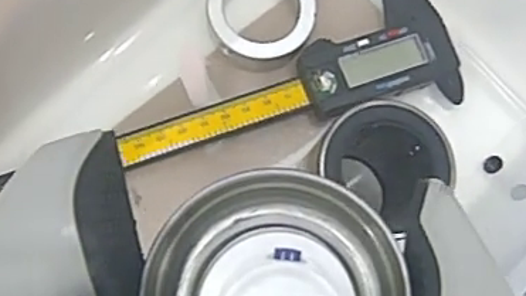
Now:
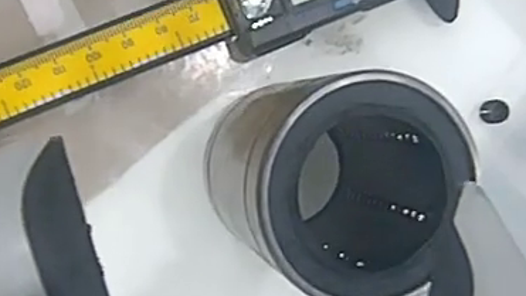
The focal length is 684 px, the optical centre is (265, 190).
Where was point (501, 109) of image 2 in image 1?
[497, 162]
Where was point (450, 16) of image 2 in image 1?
[457, 100]
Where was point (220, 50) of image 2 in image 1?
[303, 116]
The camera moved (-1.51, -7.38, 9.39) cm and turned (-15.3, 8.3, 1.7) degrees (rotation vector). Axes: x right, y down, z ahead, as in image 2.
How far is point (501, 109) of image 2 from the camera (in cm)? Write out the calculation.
Same point in image 1: (497, 162)
Lens distortion: small
Without the rotation = (497, 162) rotated by (15.3, -8.3, -1.7) degrees = (395, -29)
Parallax in y = -29 - 109 = -138 px
Pixels from centre = -29 - 190 = -219 px
Depth = (focal length · move down - pixels from centre · move ahead) / parallax = (684 · (-7.38) - (-219) · 9.39) / (-138) = (-5047.92 - (-2056.41)) / (-138) = -2991.51 / (-138) = 21.7 cm
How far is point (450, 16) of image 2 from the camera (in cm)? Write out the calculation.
Same point in image 1: (457, 100)
Lens distortion: small
Without the rotation = (457, 100) rotated by (15.3, -8.3, -1.7) degrees = (358, -96)
Parallax in y = -96 - 16 = -112 px
Pixels from centre = -96 - 190 = -286 px
Depth = (focal length · move down - pixels from centre · move ahead) / parallax = (684 · (-7.38) - (-286) · 9.39) / (-112) = (-5047.92 - (-2685.54)) / (-112) = -2362.38 / (-112) = 21.1 cm
